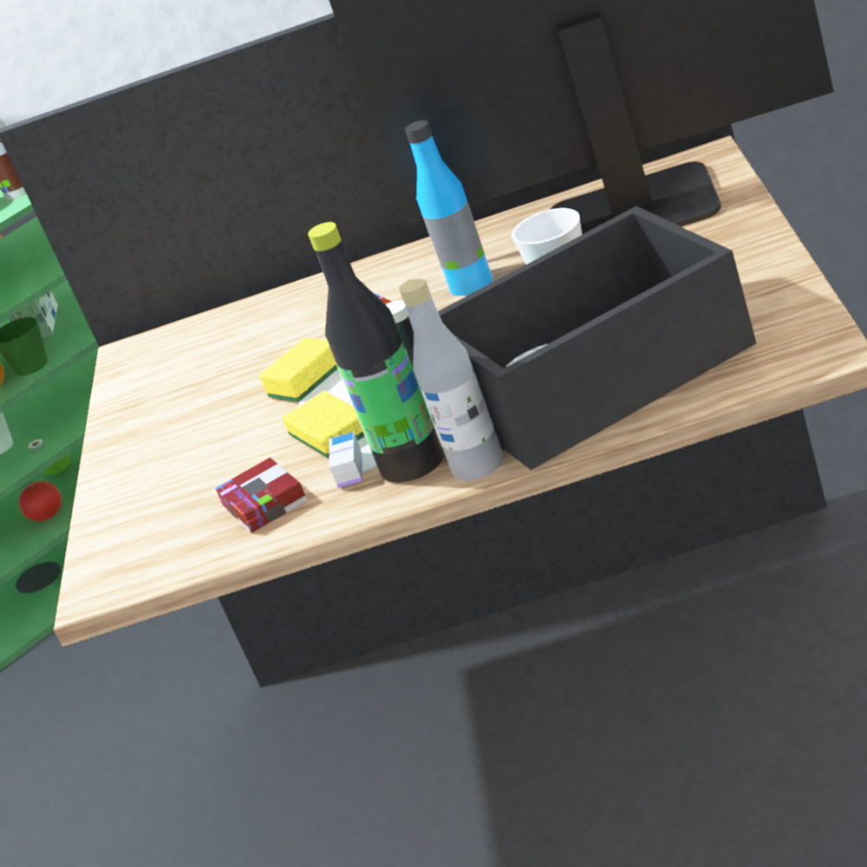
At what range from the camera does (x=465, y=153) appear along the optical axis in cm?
234.3

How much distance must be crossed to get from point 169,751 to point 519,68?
1257mm

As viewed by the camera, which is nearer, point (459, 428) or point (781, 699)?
point (459, 428)

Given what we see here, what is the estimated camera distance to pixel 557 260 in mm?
2086

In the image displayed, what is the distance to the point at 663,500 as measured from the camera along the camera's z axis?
9.326 ft

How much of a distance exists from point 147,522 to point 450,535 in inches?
31.96

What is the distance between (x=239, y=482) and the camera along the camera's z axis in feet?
6.790

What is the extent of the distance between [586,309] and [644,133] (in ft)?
1.096

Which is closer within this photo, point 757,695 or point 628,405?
point 628,405

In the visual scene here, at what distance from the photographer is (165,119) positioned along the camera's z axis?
246.5 cm

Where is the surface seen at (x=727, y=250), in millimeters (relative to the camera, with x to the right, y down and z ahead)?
(319, -199, 1958)

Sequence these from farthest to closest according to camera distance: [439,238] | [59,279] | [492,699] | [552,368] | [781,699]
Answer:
[59,279] > [492,699] > [781,699] > [439,238] > [552,368]

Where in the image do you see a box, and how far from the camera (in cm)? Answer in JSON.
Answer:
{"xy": [261, 494], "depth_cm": 203.1}

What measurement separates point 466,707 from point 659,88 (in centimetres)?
99.1

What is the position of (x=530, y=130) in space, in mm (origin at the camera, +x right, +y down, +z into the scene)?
(125, -391, 2330)

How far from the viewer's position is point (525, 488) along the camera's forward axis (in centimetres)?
194.7

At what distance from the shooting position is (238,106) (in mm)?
2466

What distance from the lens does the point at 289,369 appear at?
2.245m

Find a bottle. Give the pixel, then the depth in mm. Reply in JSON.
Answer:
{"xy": [450, 388], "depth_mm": 1907}
